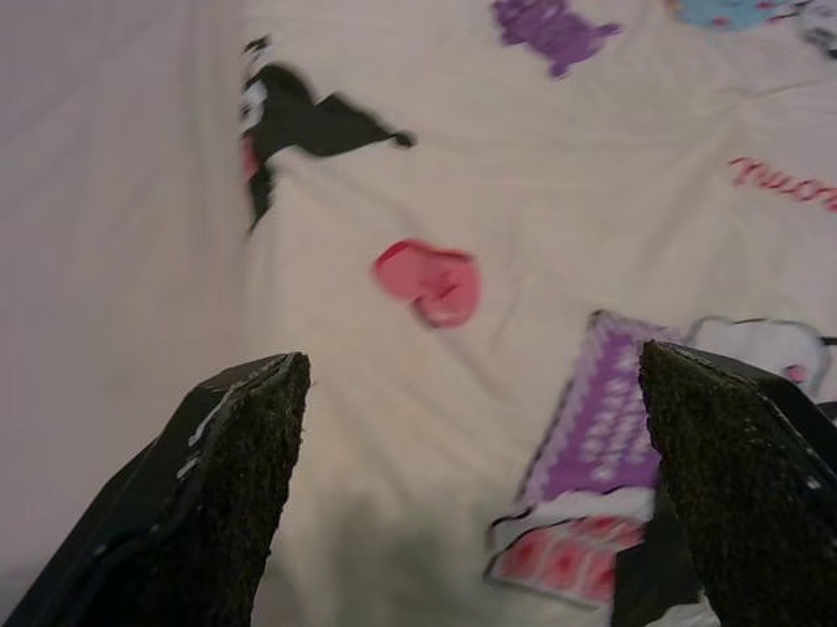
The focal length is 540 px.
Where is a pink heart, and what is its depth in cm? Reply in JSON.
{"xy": [432, 277], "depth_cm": 34.9}
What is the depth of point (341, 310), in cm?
35.2
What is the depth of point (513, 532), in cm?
29.6
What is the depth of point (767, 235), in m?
0.358
